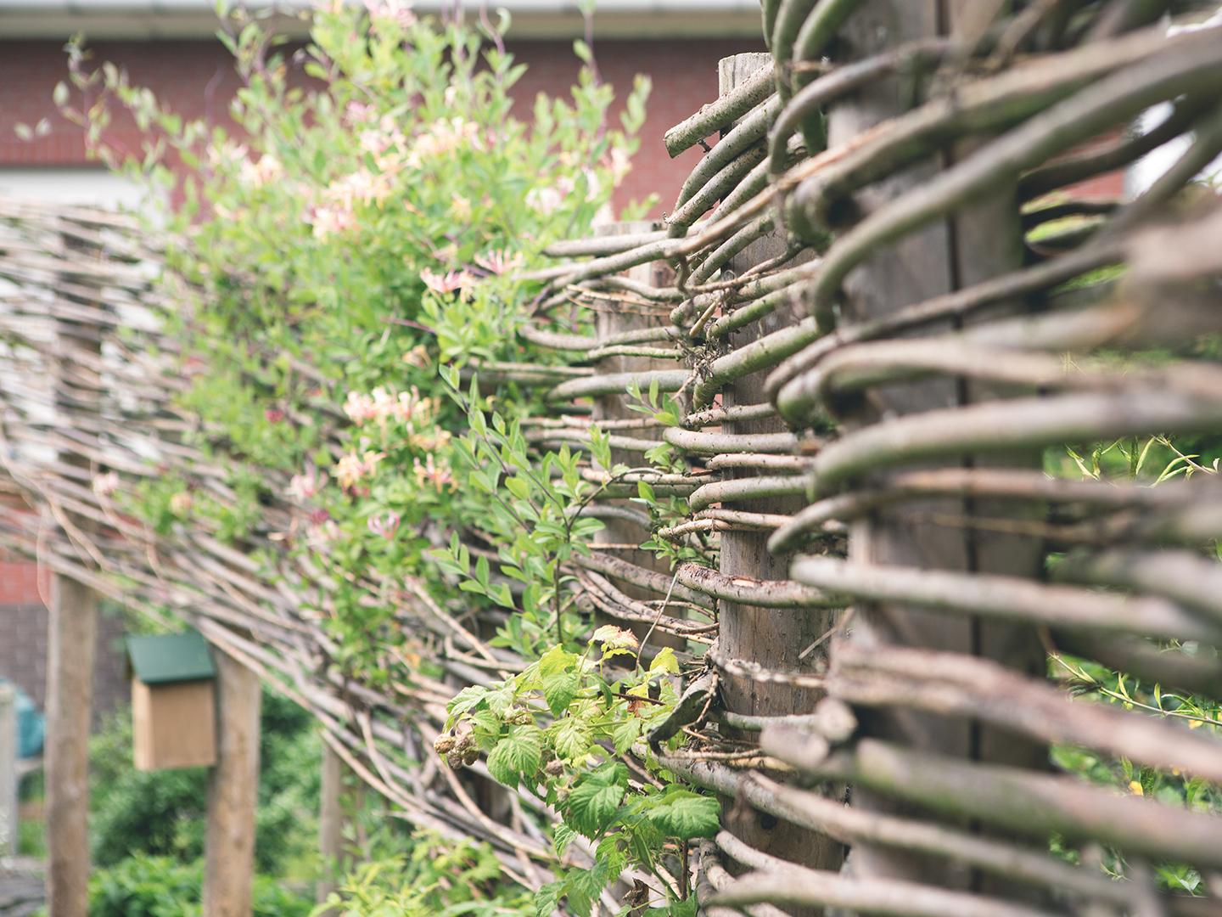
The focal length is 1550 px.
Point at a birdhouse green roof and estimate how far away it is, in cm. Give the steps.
Location: (170, 658)
Edges: (127, 655), (211, 659)
Span in pixels = sqrt((211 - 127)^2 + (659 - 655)^2) = 84 px
True span ≈ 15.2 cm
Distance from the camera = focal length * true span / span in pixels = 1550 * 15.2 / 84 = 280.5 cm
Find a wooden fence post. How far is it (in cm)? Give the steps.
Location: (754, 561)
Edges: (736, 54), (779, 855)
Span in pixels = sqrt((779 - 736)^2 + (855 - 54)^2) = 802 px
True span ≈ 83.4 cm
Distance from the camera = focal length * true span / span in pixels = 1550 * 83.4 / 802 = 161.2 cm
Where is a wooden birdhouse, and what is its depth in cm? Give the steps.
Location: (172, 700)
Edges: (169, 635), (176, 767)
Span in pixels = sqrt((176 - 169)^2 + (767 - 635)^2) = 132 px
True span ≈ 23.9 cm
Distance from the camera = focal length * true span / span in pixels = 1550 * 23.9 / 132 = 280.6 cm
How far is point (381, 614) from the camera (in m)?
2.18
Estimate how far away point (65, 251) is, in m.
3.04
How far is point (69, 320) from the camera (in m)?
3.07
